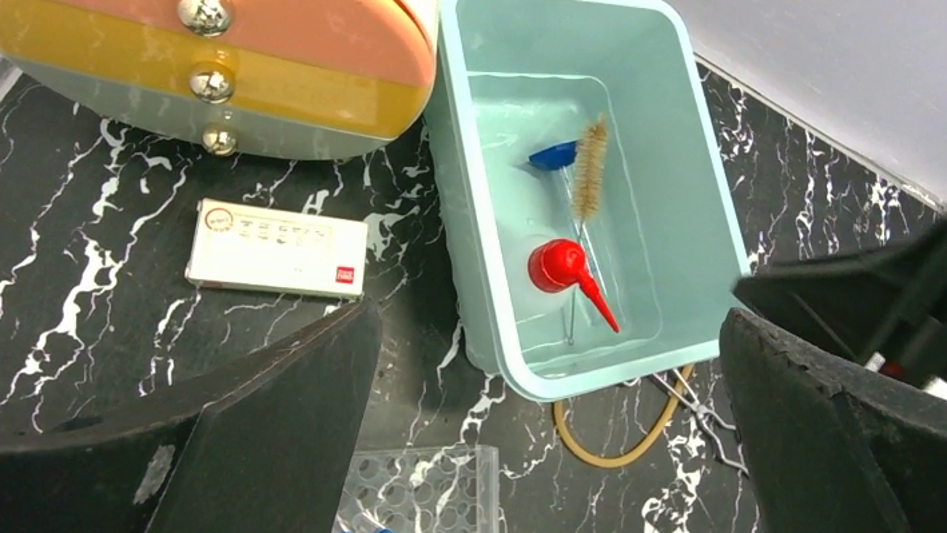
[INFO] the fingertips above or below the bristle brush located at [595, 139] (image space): below
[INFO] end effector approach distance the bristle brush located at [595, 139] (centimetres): 32
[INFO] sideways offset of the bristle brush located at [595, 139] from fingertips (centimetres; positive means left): -4
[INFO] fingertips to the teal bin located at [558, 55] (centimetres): 40
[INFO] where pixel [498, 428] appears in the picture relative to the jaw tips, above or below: below
